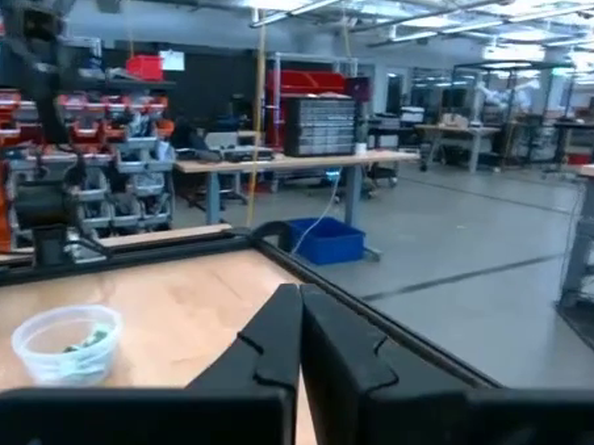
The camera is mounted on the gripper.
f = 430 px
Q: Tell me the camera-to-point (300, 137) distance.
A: It's about 284 centimeters away.
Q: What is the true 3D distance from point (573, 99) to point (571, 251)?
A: Around 425 centimeters.
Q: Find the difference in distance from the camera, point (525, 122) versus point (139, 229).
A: By about 367 centimeters.
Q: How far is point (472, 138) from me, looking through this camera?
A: I'd estimate 625 centimeters.
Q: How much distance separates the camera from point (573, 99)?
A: Depth: 591 centimeters.
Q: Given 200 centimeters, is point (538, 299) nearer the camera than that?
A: No.
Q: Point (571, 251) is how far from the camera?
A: Around 261 centimeters.
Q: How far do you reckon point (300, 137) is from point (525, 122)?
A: 444 centimeters
